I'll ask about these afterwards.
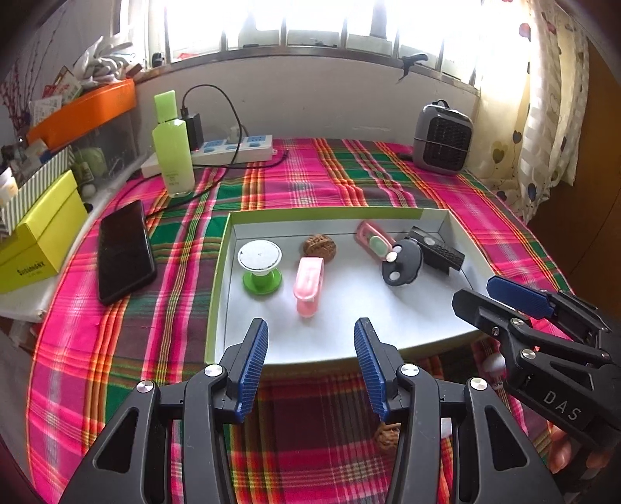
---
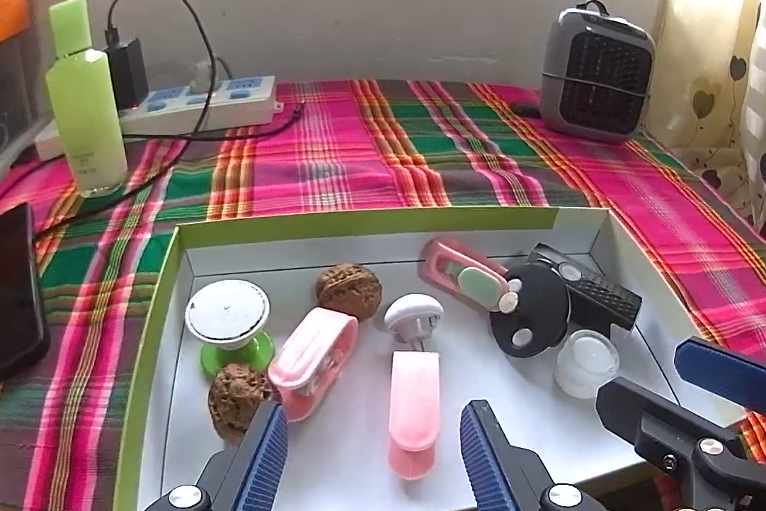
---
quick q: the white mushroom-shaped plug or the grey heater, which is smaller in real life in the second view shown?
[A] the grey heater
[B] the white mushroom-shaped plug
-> [B] the white mushroom-shaped plug
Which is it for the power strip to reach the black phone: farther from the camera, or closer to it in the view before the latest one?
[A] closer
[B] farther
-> [A] closer
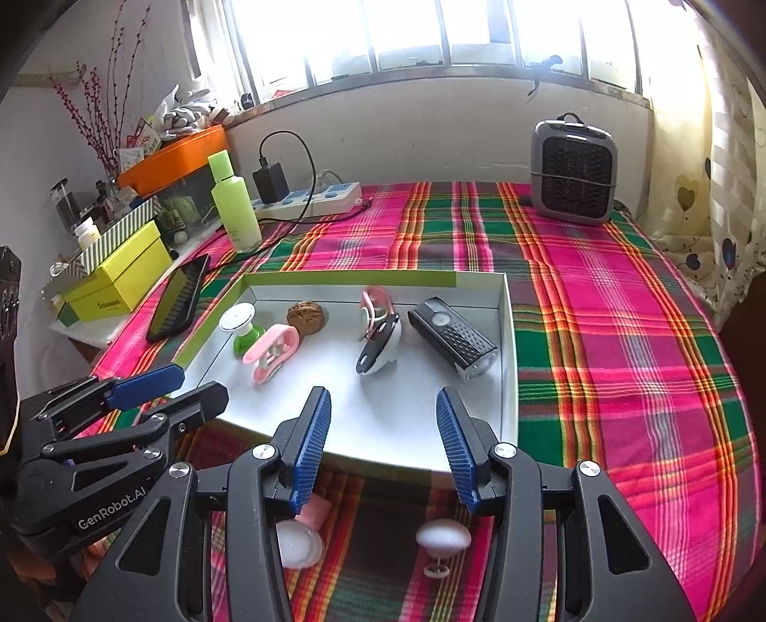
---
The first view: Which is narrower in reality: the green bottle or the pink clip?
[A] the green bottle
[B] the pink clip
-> [B] the pink clip
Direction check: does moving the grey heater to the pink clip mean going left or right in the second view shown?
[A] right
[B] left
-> [B] left
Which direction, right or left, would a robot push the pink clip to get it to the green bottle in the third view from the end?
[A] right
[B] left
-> [B] left
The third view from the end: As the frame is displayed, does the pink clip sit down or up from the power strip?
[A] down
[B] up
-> [A] down
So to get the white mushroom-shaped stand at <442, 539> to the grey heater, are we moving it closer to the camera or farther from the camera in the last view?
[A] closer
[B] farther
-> [B] farther
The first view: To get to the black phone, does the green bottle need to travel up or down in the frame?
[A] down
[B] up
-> [A] down
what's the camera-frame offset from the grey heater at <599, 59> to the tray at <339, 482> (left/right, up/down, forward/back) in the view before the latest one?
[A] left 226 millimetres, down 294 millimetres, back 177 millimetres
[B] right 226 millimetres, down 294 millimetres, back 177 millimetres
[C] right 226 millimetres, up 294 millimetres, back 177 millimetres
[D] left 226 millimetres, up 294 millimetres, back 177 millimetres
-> [A] left 226 millimetres, down 294 millimetres, back 177 millimetres
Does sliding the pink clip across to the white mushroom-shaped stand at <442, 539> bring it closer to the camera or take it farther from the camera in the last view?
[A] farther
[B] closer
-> [B] closer
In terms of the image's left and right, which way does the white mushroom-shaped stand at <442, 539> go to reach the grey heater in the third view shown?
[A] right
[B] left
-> [A] right
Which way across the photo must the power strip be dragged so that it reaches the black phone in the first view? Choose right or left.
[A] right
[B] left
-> [B] left
